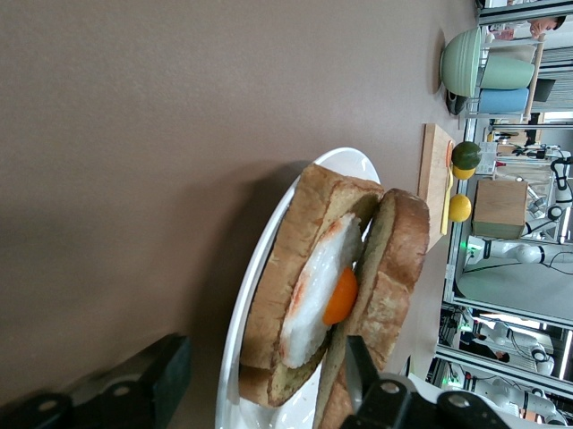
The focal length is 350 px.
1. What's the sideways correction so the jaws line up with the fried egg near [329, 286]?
Right: 1.2 inches
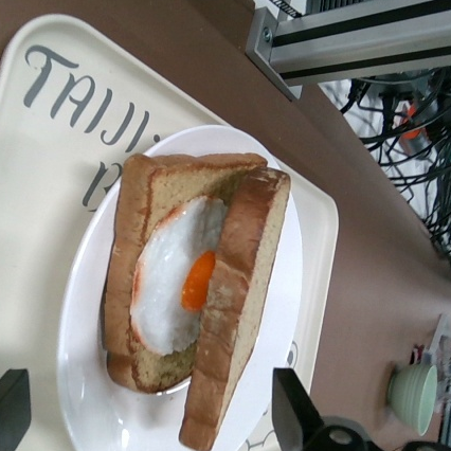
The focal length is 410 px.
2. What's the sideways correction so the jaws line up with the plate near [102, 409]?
Left: 1.2 inches
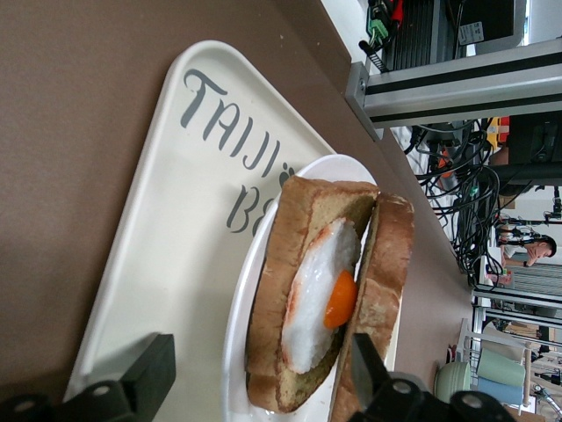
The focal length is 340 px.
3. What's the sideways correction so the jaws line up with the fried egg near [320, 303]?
Right: 1.2 inches
